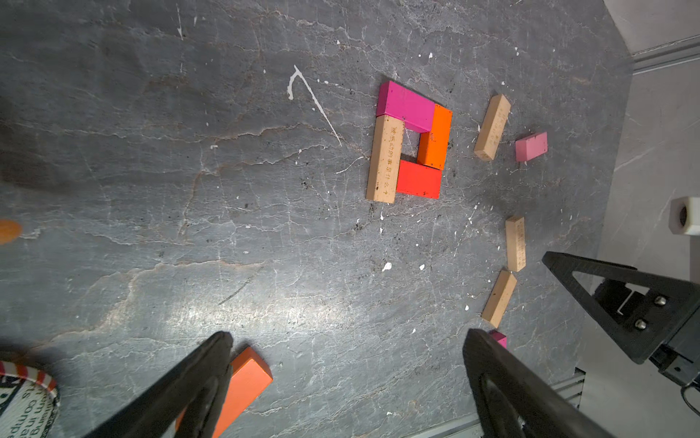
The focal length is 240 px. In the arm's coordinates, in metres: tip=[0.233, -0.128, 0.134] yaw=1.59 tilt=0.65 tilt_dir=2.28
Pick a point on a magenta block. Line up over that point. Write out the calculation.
Magenta block: pixel (402, 104)
Spot straight below the gripper: (274, 265)
Gap right in the picture: about 0.117 m
Gap up in the picture: about 0.133 m
Picture right, in the arm's axes = (cos(yaw), sin(yaw)) = (cos(1.59), sin(1.59)) = (-0.019, 1.000)
Picture up, in the arm's axes = (-sin(yaw), cos(yaw)) = (-1.000, -0.019)
Move = gap right * picture right + gap up * picture up = 0.117 * (-0.019, 1.000) + 0.133 * (-1.000, -0.019) = (-0.135, 0.114) m
Goal = tip + move = (0.233, -0.128) + (-0.135, 0.114) = (0.098, -0.014) m
Length of the move = sqrt((-0.135)^2 + 0.114^2) = 0.177 m
Lined up before the move (within 0.02 m)? 0.177 >= 0.02, so no
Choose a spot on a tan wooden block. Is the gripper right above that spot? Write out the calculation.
Tan wooden block: pixel (390, 126)
Spot straight below the gripper: (274, 265)
Gap right in the picture: about 0.104 m
Gap up in the picture: about 0.112 m
Picture right, in the arm's axes = (cos(yaw), sin(yaw)) = (cos(1.59), sin(1.59)) = (-0.019, 1.000)
Picture up, in the arm's axes = (-sin(yaw), cos(yaw)) = (-1.000, -0.019)
Move = gap right * picture right + gap up * picture up = 0.104 * (-0.019, 1.000) + 0.112 * (-1.000, -0.019) = (-0.114, 0.102) m
Goal = tip + move = (0.233, -0.128) + (-0.114, 0.102) = (0.119, -0.026) m
Length of the move = sqrt((-0.114)^2 + 0.102^2) = 0.153 m
Lined up (within 0.02 m)? 0.153 >= 0.02, so no
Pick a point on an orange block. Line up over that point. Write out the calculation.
Orange block: pixel (434, 139)
Spot straight below the gripper: (274, 265)
Gap right in the picture: about 0.162 m
Gap up in the picture: about 0.107 m
Picture right, in the arm's axes = (cos(yaw), sin(yaw)) = (cos(1.59), sin(1.59)) = (-0.019, 1.000)
Picture up, in the arm's axes = (-sin(yaw), cos(yaw)) = (-1.000, -0.019)
Move = gap right * picture right + gap up * picture up = 0.162 * (-0.019, 1.000) + 0.107 * (-1.000, -0.019) = (-0.110, 0.160) m
Goal = tip + move = (0.233, -0.128) + (-0.110, 0.160) = (0.123, 0.032) m
Length of the move = sqrt((-0.110)^2 + 0.160^2) = 0.194 m
Lined up before the move (within 0.02 m)? 0.194 >= 0.02, so no
